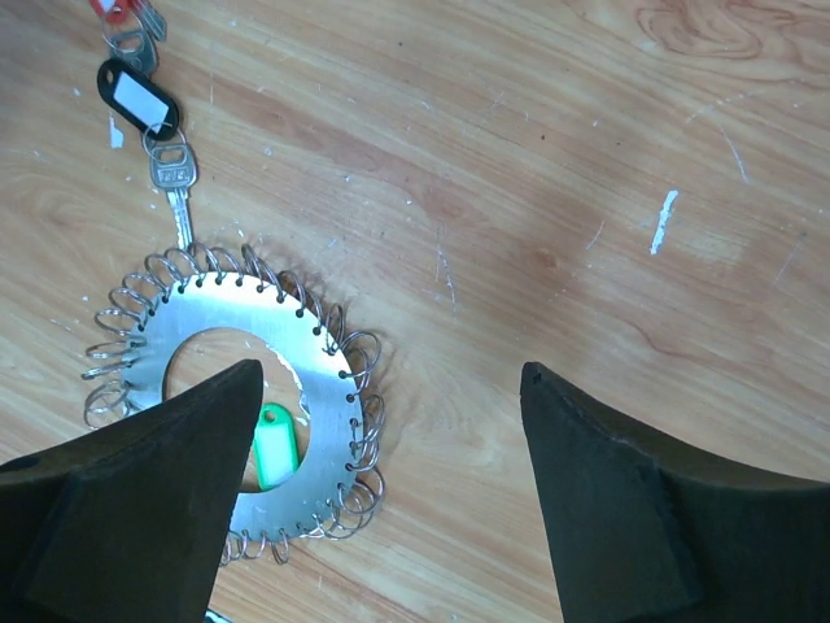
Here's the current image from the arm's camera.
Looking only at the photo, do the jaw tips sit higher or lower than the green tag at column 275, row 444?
The jaw tips are higher in the photo.
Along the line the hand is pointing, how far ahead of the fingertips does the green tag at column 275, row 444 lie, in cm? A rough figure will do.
3 centimeters more.
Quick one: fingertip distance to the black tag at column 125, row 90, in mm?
I estimate 195 millimeters.
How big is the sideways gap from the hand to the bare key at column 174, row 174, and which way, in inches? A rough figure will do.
It comes to 4 inches to the left.
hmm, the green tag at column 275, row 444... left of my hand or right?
Confirmed: left.
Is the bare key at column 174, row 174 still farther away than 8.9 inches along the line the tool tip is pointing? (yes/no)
No.
